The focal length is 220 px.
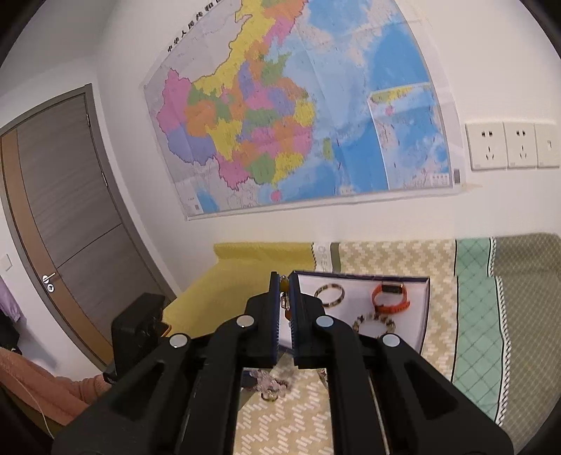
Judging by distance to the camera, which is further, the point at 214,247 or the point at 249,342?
the point at 214,247

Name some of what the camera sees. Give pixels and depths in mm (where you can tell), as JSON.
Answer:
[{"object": "large colourful paper wall map", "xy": [298, 116], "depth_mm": 407}, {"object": "patterned bedspread", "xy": [385, 256], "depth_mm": 427}, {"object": "grey-brown wooden door", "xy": [59, 195]}]

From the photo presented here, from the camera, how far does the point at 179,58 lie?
0.470 meters

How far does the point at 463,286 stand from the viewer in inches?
10.68

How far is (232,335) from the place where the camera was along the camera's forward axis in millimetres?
71

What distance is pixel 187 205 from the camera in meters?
0.827

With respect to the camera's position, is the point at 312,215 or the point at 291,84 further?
the point at 312,215

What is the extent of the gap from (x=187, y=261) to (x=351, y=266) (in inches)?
37.38

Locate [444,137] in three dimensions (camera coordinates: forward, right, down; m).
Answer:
(0.278, 0.285, -0.155)

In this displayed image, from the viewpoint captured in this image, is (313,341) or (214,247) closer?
(313,341)

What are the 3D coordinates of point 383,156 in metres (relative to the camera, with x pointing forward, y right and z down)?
(0.362, 0.191, -0.129)

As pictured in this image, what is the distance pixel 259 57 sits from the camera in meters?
0.371

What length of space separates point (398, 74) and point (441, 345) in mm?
443

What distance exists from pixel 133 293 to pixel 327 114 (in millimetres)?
1614

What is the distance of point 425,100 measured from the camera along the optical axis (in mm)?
264

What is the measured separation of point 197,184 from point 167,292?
1.171 meters

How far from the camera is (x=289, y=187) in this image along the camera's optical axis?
51.4 centimetres

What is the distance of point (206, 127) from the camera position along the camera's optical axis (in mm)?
556
